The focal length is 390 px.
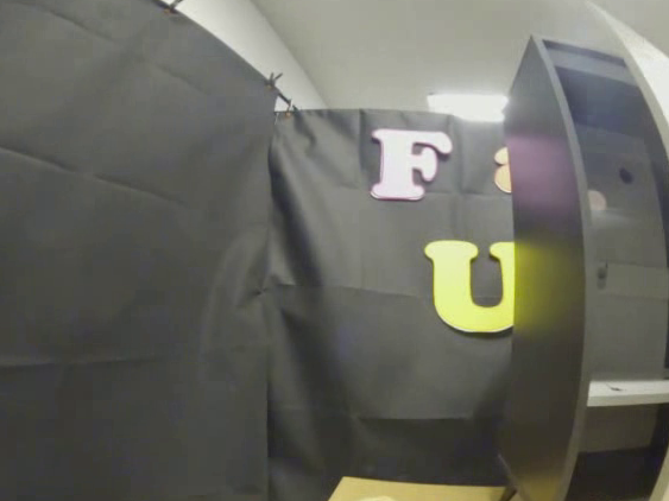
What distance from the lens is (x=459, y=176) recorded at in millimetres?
1325

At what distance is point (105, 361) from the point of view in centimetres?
61.0

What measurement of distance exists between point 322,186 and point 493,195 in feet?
1.996

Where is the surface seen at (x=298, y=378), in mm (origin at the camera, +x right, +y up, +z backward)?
(-108, -427, -1062)

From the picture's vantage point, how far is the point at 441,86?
2.899 m

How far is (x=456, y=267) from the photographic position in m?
1.165

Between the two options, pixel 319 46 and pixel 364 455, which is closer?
pixel 364 455

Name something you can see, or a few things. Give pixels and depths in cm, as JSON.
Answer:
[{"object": "dark cabinet", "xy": [544, 338], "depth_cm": 53.2}, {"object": "light shelf", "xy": [631, 391], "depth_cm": 38.9}]

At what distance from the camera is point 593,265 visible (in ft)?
1.345

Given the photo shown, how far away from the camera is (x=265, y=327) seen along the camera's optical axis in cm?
112.2

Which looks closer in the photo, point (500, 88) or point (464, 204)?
point (464, 204)

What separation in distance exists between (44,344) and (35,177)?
0.344 m

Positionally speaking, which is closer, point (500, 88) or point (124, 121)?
point (124, 121)

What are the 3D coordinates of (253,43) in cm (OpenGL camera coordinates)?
(-48.8, 150.9, -202.9)

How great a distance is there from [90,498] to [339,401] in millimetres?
746

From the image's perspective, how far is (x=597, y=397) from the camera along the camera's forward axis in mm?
376

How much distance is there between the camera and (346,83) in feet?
9.865

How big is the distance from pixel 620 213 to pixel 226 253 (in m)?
1.008
